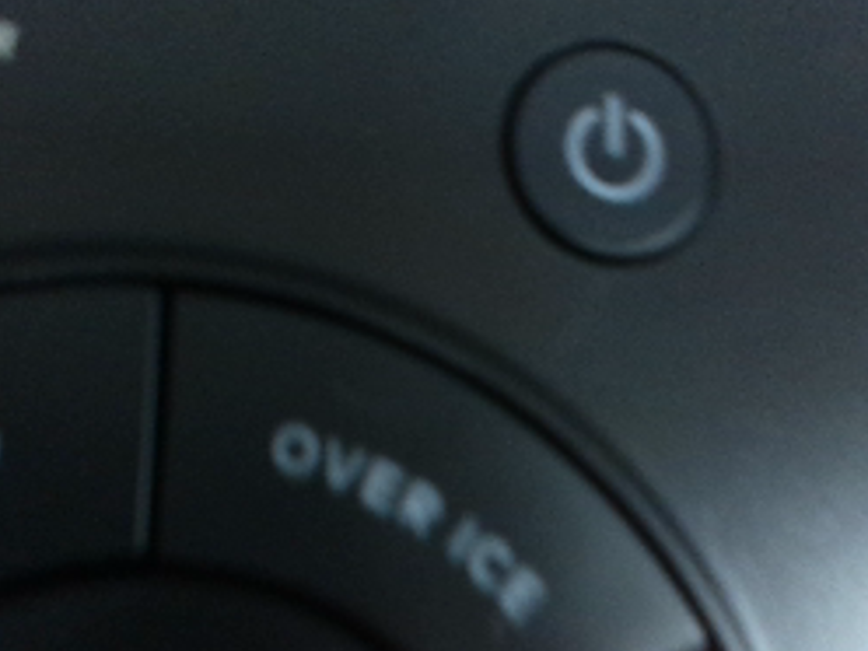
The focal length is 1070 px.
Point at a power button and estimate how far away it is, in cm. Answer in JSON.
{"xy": [610, 134], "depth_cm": 5.9}
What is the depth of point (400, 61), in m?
0.057
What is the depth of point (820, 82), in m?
0.063
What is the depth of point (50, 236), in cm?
5.2
